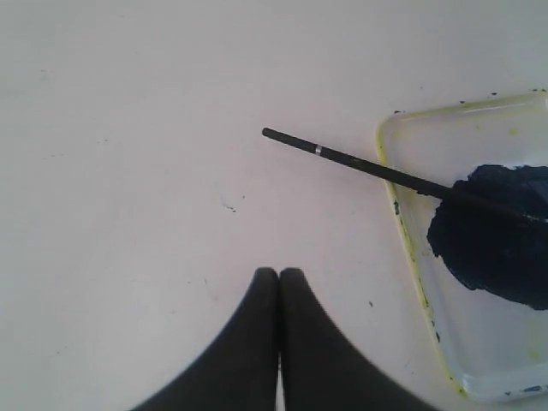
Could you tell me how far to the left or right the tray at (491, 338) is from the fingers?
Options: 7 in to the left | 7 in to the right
7 in to the right
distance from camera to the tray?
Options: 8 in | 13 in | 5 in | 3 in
13 in
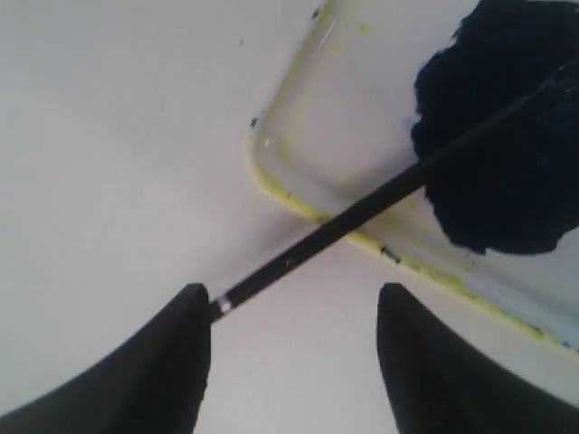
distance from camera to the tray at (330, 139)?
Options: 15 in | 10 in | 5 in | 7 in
10 in
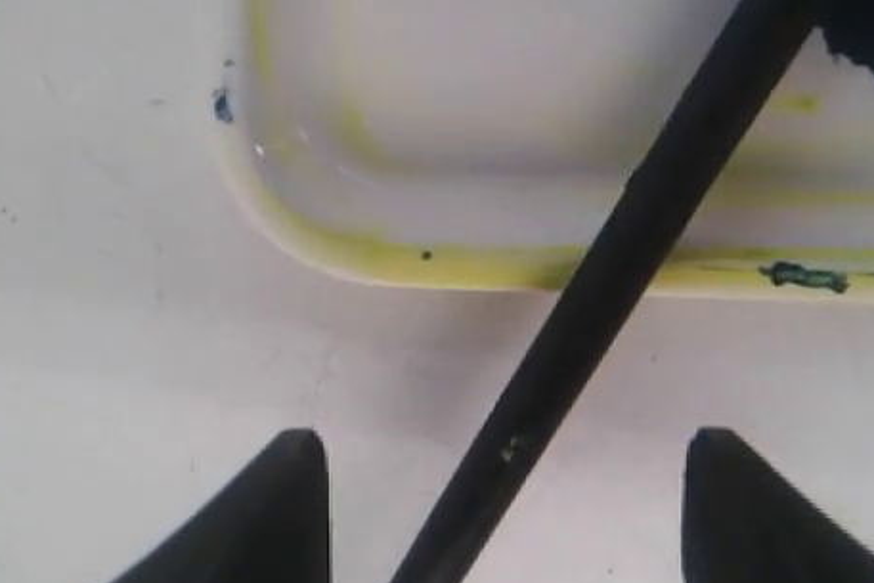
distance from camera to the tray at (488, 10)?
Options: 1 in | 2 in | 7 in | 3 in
7 in
